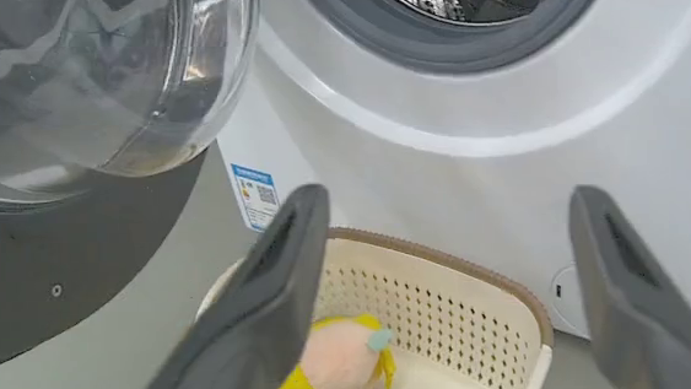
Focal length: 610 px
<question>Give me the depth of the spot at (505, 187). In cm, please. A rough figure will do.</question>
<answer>56 centimetres</answer>
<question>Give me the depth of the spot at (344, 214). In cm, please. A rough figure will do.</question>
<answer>73 centimetres</answer>
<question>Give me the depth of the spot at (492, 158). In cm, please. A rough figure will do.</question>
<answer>55 centimetres</answer>
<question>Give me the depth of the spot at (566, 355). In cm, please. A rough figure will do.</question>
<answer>65 centimetres</answer>
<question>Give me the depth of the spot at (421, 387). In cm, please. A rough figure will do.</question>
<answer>64 centimetres</answer>
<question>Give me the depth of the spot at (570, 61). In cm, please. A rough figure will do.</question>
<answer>47 centimetres</answer>
